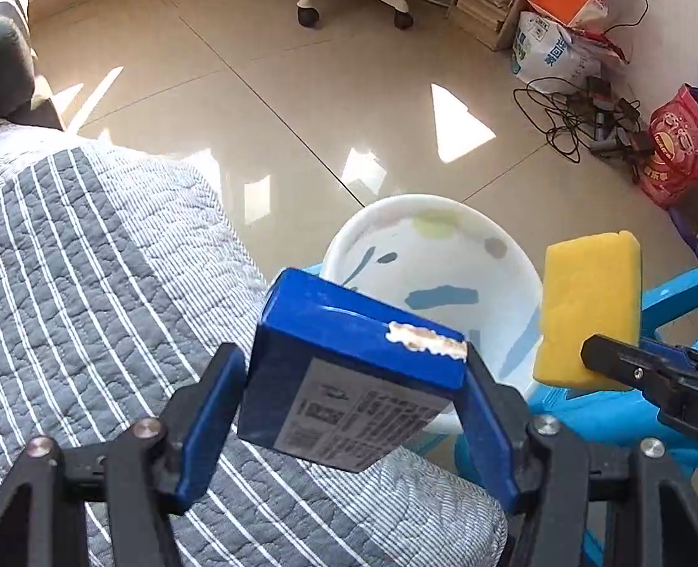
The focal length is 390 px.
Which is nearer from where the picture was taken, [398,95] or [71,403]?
[71,403]

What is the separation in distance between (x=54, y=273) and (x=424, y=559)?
35.5cm

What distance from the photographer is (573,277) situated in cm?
19.9

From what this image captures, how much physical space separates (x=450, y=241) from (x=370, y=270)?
0.278ft

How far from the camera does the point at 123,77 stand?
2.392ft

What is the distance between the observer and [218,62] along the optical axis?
2.636ft

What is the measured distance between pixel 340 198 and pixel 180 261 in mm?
448

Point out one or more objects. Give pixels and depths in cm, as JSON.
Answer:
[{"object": "striped quilt", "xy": [64, 258], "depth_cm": 25.8}, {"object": "white bucket", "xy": [348, 240], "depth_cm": 27.7}, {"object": "blue carton", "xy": [355, 380], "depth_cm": 9.6}]

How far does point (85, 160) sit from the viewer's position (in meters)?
0.30

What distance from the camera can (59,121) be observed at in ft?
1.38

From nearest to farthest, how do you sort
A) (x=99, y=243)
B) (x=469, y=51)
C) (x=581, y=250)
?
(x=581, y=250)
(x=99, y=243)
(x=469, y=51)

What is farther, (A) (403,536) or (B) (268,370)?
(A) (403,536)

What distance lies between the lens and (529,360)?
28.2cm

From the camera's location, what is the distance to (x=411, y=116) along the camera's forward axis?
840mm

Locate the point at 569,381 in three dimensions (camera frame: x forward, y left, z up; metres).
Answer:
(0.185, -0.120, -0.056)

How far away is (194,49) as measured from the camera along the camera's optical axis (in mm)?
813

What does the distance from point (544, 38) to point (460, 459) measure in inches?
47.02

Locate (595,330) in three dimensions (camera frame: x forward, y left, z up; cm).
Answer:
(17.8, -13.2, -2.8)
